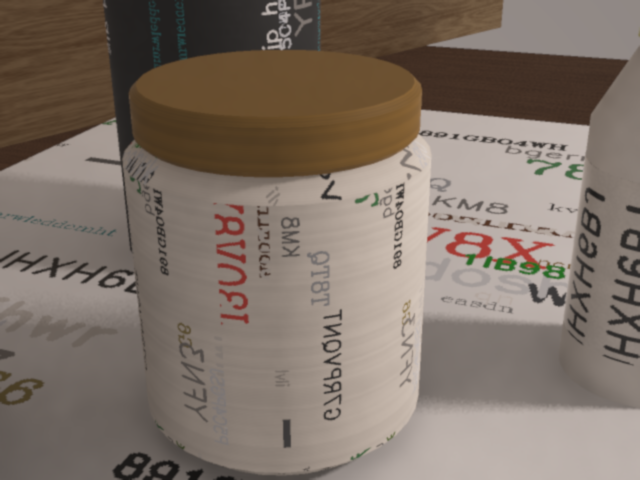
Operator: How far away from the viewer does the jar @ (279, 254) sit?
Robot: 201 mm.
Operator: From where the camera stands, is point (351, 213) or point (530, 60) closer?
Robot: Point (351, 213).
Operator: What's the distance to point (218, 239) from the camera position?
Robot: 202 mm.
